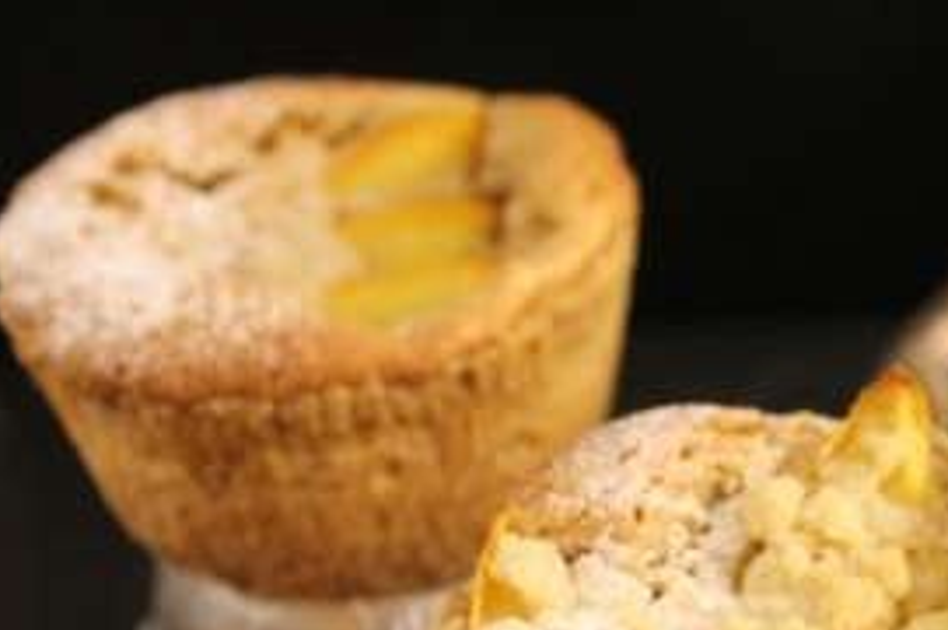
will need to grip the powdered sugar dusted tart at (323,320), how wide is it 6.9 cm.
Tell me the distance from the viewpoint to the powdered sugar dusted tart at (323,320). 45.9 cm.
